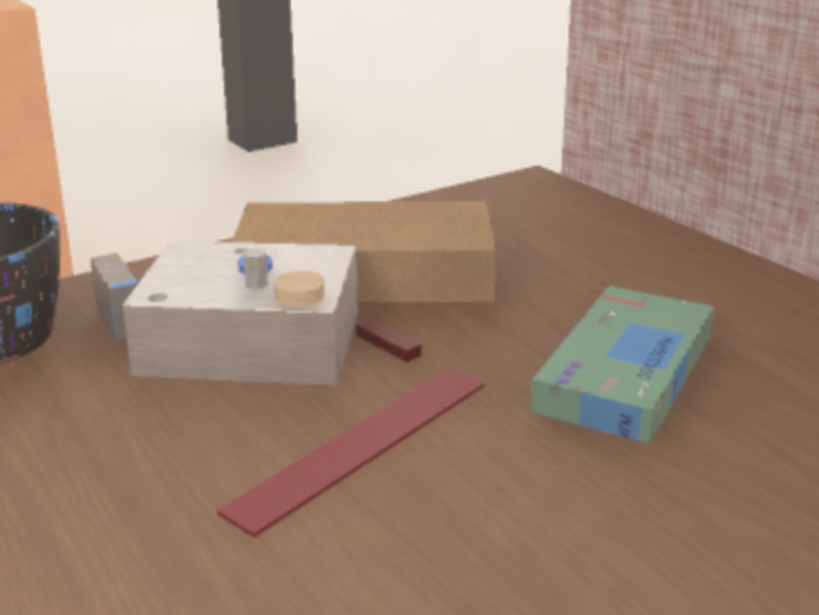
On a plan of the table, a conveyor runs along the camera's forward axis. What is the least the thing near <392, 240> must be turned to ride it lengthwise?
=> ~90 degrees
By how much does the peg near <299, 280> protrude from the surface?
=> ~12 mm
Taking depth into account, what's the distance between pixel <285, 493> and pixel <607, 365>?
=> ~247 mm
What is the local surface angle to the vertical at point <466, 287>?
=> ~0 degrees
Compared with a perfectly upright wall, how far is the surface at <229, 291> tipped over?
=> ~90 degrees
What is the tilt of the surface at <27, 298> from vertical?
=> ~11 degrees
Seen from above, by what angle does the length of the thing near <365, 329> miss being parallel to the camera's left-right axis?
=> ~47 degrees
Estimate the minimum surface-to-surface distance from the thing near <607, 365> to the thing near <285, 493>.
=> ~42 mm
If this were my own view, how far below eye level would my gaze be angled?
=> ~27 degrees
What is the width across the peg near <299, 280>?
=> ~37 mm
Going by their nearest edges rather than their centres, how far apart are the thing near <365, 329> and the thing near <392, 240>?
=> ~48 mm
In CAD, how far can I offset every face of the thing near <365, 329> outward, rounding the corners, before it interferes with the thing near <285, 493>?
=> ~31 mm
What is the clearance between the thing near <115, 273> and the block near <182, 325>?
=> ~11 mm
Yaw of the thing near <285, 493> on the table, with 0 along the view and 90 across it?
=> ~40 degrees
